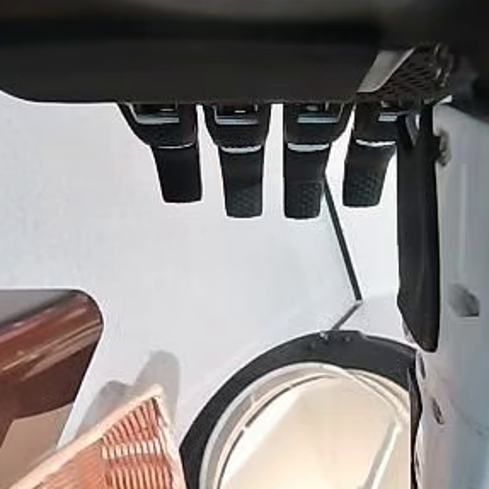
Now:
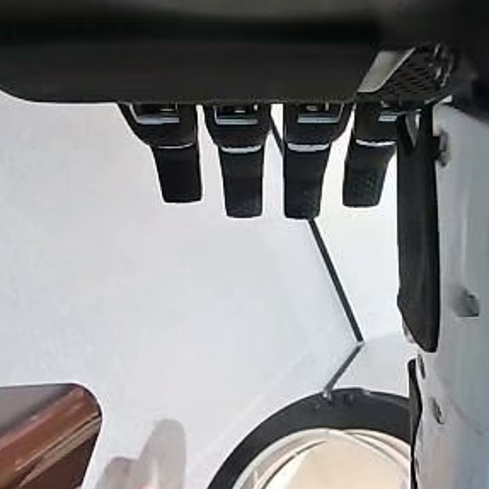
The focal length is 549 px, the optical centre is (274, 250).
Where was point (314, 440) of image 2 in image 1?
[310, 374]
